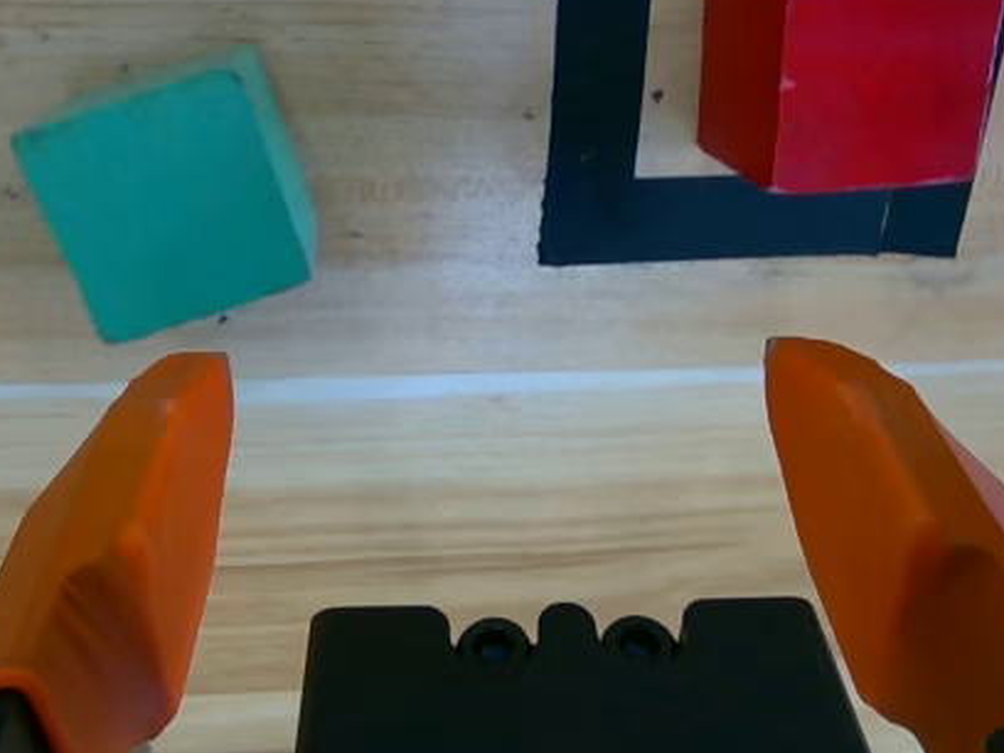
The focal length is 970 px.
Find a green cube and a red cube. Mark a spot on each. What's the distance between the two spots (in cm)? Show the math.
Green cube: at (166, 198), depth ≈ 16.5 cm
Red cube: at (850, 67), depth ≈ 16.8 cm
Gap across the image ≈ 12.0 cm
Depth gap = 16.8 - 16.5 = 0.3 cm
Straight-line distance = √(gap across the image² + depth gap²) = √(12.0² + 0.3²) = 12.0 cm
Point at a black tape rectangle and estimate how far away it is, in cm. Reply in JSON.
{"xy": [604, 99], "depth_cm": 20.8}
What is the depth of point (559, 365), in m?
0.230
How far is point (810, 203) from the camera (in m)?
0.222
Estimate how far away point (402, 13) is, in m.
0.197
